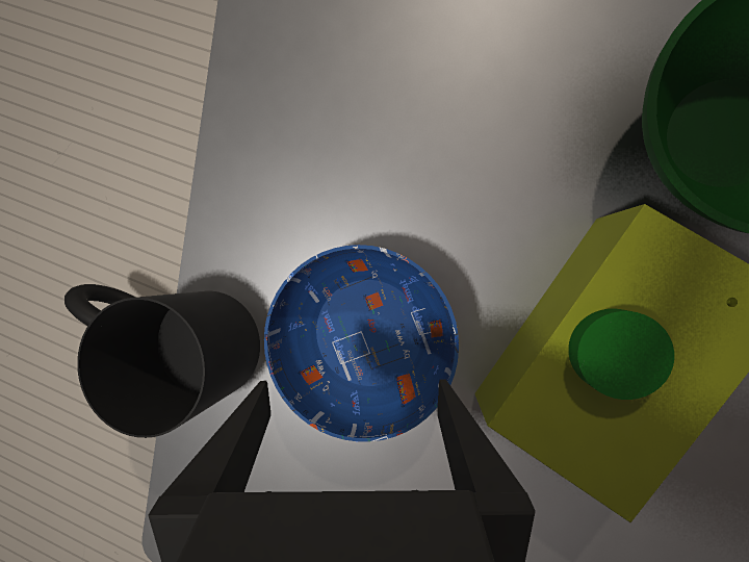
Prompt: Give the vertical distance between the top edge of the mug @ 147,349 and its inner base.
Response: 5.6 cm.

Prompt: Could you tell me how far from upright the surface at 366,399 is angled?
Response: 44°.

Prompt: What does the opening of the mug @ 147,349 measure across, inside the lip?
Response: 6.9 cm.

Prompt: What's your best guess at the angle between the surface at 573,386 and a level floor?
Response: 0°.

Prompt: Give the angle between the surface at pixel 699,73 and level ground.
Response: 45°.

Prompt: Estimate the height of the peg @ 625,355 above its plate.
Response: 1.1 cm.

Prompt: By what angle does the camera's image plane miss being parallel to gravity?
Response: 82°.

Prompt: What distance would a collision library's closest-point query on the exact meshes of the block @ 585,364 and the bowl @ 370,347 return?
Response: 2.3 cm.

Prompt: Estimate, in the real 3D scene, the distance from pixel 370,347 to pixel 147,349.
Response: 14.3 cm.

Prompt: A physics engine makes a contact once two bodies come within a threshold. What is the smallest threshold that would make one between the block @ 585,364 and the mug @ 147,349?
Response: 13.7 cm.

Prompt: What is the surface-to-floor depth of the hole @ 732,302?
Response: 0.4 cm.

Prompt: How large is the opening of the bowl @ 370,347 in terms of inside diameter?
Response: 9.7 cm.

